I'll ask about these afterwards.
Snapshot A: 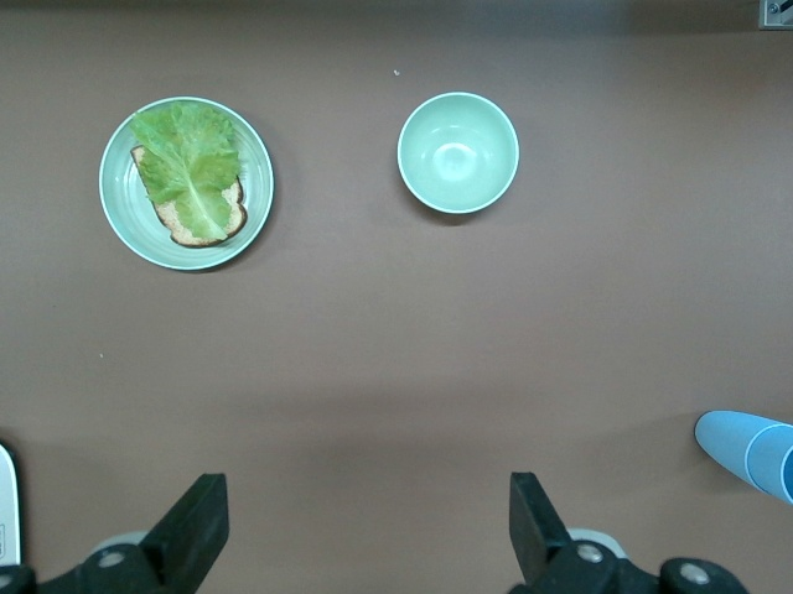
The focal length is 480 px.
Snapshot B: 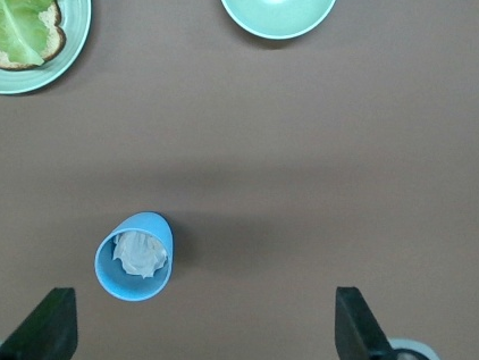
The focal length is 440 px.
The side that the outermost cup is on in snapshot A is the right.
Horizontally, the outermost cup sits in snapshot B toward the left.
